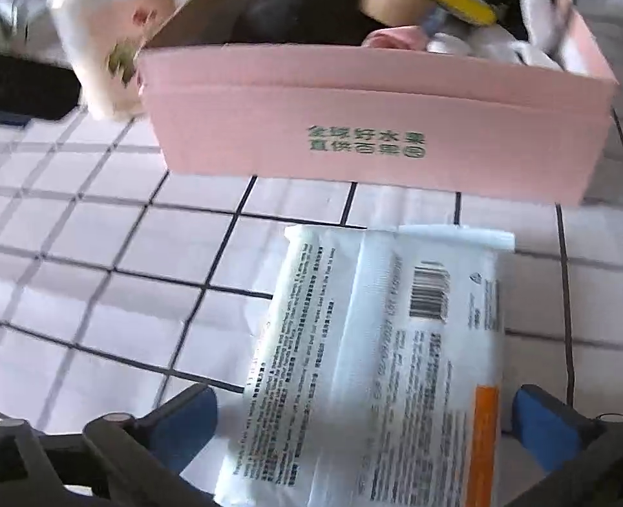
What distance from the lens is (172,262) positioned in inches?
8.43

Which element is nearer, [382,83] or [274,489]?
[274,489]

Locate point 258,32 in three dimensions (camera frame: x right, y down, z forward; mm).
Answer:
(-28, -108, 220)

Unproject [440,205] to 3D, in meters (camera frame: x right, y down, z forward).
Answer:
(0.058, -0.022, 0.214)

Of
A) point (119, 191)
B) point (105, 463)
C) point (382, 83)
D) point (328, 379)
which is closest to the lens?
point (105, 463)

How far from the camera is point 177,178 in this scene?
249 millimetres

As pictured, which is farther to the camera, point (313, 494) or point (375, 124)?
point (375, 124)

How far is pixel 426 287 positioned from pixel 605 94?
0.108 meters

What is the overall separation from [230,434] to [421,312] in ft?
0.262

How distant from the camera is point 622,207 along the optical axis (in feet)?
0.644

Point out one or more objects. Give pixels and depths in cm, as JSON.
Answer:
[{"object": "pink box", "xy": [375, 143], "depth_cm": 20.9}, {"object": "wet wipes pack", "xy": [382, 357], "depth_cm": 16.1}, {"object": "dark plush toy", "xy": [304, 8], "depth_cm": 21.8}]

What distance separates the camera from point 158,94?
209 millimetres

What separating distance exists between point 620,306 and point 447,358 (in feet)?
0.256

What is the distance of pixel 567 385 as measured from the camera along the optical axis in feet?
0.481

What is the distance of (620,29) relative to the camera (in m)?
0.317

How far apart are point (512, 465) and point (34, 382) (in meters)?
0.194

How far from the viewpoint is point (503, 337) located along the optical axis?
0.160 metres

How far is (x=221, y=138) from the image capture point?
8.88 inches
